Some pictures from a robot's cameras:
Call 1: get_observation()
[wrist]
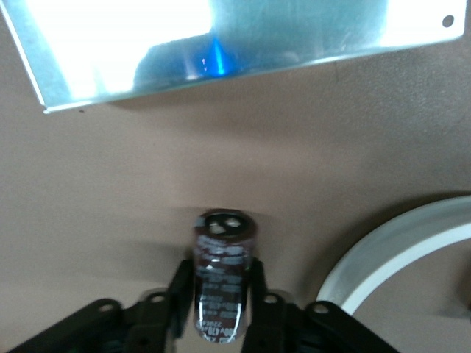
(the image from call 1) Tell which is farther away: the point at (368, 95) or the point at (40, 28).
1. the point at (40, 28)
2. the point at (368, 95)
2
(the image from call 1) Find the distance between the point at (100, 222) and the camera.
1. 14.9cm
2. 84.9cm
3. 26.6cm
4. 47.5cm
1
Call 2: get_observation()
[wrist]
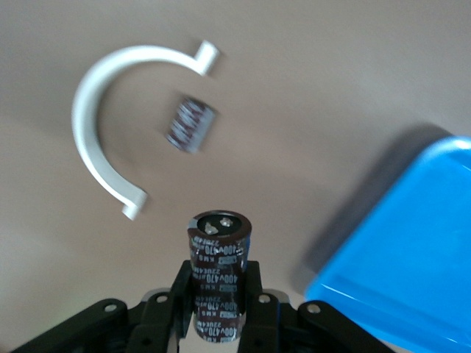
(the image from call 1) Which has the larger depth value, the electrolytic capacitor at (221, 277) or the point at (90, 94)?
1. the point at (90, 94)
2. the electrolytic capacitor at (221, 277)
2
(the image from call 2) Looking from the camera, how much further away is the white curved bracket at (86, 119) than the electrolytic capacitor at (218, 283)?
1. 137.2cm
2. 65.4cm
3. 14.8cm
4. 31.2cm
3
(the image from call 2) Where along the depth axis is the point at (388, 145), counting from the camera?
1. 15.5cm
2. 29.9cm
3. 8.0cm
2
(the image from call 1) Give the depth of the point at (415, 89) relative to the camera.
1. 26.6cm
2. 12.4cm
2
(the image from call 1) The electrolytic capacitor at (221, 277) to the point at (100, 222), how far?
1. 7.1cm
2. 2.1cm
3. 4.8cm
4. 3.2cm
1
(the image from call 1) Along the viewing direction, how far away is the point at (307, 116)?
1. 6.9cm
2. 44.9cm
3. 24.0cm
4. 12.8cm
4
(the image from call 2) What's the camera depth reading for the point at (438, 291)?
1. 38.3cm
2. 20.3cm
1
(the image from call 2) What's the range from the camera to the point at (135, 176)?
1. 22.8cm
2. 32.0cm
2
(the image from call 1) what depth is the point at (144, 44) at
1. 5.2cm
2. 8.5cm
2
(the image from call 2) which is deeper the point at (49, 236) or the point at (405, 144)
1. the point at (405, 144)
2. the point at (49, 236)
2
